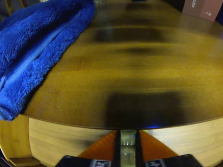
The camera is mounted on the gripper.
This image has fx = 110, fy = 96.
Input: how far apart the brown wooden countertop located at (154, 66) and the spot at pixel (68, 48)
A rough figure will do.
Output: Around 9 cm.
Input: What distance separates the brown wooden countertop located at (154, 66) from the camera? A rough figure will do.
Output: Close to 9 cm.
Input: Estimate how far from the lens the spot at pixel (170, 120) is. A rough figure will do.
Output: Roughly 7 cm.
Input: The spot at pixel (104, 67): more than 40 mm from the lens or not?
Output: yes
